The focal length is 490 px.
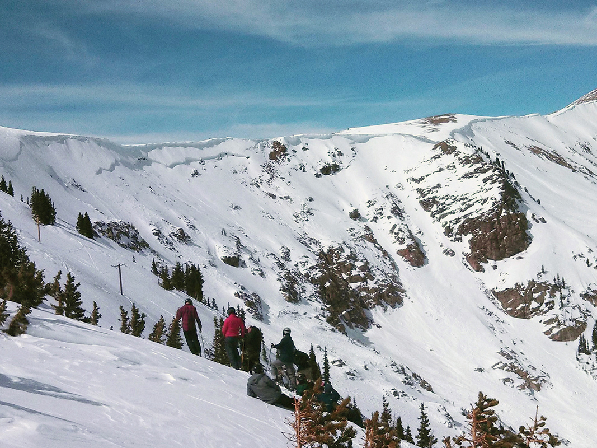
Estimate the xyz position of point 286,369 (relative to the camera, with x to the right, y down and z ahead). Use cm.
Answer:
(-29, 363, 1221)

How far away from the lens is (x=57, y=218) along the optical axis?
51716 mm

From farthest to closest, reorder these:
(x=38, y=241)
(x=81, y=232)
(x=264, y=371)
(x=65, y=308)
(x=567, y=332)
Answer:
(x=567, y=332) > (x=81, y=232) > (x=38, y=241) > (x=65, y=308) > (x=264, y=371)

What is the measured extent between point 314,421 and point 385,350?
6546cm

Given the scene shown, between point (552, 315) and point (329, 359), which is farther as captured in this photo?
point (552, 315)

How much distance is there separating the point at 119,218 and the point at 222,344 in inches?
1593

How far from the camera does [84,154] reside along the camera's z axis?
78.8 meters

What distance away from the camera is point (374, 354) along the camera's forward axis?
62113 mm

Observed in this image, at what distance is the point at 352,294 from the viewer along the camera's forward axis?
259 feet

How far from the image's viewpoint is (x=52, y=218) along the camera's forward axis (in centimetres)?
4651

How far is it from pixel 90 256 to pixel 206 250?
2968cm

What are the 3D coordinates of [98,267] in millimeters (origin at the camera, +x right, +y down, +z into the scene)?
(-16138, 3504, 39615)

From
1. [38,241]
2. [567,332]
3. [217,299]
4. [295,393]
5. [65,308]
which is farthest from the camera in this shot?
[567,332]

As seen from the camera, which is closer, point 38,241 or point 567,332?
point 38,241

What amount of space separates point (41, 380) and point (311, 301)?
6536 cm

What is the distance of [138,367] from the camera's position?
414 inches

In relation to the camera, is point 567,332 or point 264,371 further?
point 567,332

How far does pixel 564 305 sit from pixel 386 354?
105 ft

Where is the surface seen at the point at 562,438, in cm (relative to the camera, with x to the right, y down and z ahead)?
(2951, 2399, 5436)

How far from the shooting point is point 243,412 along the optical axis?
9292 mm

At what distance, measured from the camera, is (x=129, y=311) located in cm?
3328

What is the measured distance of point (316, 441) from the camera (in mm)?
6431

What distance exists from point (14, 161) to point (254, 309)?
3743 cm
